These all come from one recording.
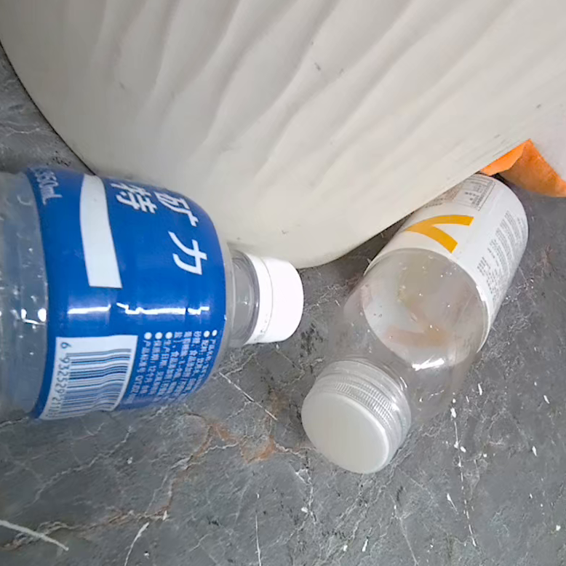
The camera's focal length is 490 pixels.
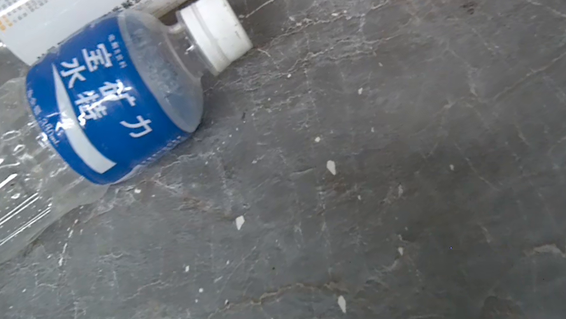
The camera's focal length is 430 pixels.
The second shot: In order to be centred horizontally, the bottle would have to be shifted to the right.
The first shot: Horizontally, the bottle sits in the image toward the right.
